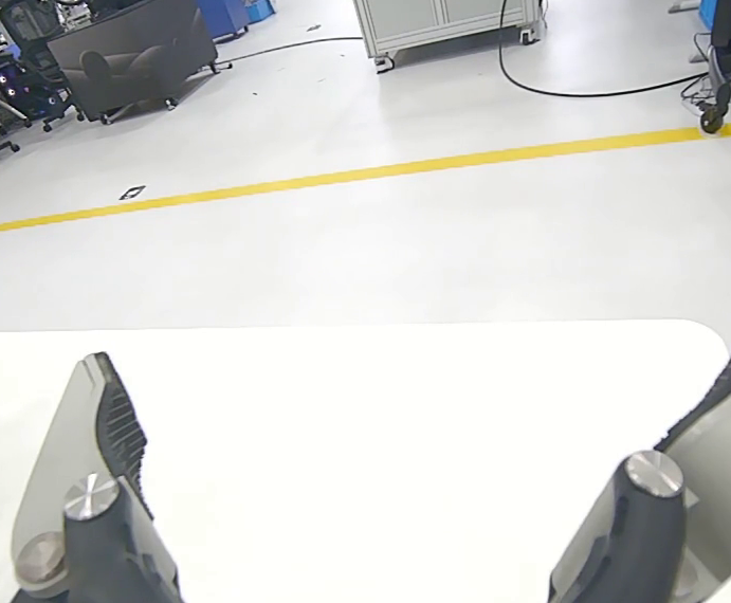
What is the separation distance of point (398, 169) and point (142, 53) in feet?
6.30

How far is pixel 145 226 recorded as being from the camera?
2.33 meters

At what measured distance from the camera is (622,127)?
188.3 centimetres

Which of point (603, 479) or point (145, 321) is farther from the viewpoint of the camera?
point (145, 321)

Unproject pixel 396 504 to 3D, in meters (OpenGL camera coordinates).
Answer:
(0.021, -0.142, -0.342)

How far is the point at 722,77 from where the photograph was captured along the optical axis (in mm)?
1616

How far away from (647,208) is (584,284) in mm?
388

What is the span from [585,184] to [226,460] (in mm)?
1600

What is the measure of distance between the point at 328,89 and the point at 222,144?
727 millimetres

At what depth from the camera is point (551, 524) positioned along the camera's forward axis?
29.7 centimetres

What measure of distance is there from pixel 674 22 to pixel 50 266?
337.0 cm

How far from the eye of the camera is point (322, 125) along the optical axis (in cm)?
267.7

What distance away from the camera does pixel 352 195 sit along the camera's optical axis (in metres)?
2.05

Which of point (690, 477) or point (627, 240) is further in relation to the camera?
point (627, 240)

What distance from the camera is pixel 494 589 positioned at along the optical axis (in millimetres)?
280

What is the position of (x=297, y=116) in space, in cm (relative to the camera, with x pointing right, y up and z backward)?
(-37.6, 101.2, -284.6)

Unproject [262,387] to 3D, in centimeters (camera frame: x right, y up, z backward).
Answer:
(-9.5, -8.1, -46.9)

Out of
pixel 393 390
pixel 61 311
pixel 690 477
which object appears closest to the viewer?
pixel 690 477

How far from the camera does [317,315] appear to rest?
1.51 m

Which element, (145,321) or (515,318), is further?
(145,321)

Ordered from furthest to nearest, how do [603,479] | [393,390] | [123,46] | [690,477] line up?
[123,46] → [393,390] → [603,479] → [690,477]

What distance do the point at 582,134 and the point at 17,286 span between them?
95.65 inches

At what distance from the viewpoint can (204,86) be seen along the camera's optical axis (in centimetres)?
378.8
